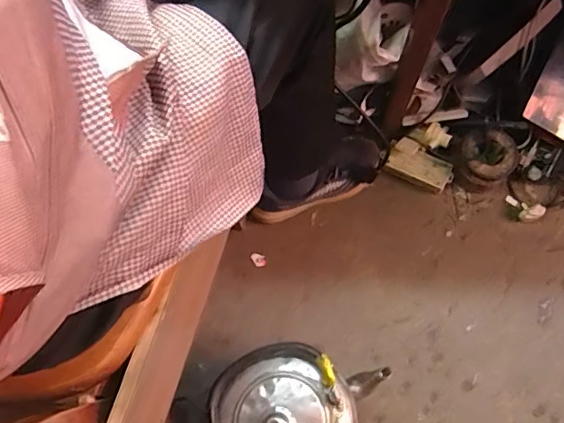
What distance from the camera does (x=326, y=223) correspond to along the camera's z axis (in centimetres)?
104.6

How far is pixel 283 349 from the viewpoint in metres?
0.827

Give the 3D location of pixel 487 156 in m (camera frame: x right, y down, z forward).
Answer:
(0.419, -0.113, 1.033)

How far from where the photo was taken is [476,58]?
98.2cm

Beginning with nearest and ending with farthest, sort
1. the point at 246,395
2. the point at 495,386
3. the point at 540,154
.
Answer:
the point at 246,395 < the point at 495,386 < the point at 540,154

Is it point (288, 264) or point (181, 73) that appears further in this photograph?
point (288, 264)

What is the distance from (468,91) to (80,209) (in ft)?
2.912

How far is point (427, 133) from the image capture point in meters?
1.051

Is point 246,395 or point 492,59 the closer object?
point 246,395

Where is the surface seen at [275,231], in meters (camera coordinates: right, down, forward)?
(-0.013, 0.041, 1.054)

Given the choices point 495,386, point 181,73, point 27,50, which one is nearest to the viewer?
point 27,50

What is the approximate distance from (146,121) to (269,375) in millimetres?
491

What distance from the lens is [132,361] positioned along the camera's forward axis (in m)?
0.579

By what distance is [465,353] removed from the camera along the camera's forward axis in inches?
37.52

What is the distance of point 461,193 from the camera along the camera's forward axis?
1.064m

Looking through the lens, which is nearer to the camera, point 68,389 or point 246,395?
point 68,389

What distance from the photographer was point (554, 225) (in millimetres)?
1034

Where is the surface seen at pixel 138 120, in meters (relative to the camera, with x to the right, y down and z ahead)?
(-0.126, -0.080, 0.467)

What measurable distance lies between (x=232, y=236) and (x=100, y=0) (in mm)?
573

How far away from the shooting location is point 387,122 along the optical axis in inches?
38.32

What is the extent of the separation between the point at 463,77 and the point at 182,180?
0.716 m

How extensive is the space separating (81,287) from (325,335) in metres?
0.687

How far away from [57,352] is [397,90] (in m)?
0.686
